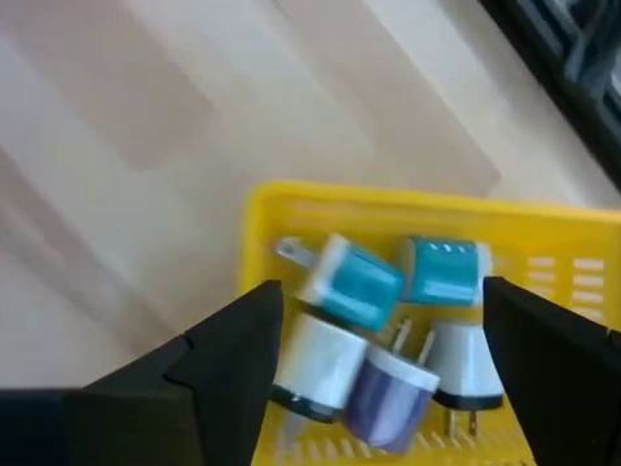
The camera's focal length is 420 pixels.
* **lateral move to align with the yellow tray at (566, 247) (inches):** right: 3.4
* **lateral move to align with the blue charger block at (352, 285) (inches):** left: 0.4
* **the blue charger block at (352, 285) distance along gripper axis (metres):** 0.043
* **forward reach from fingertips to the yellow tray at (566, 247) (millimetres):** 82
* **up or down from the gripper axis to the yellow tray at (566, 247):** down
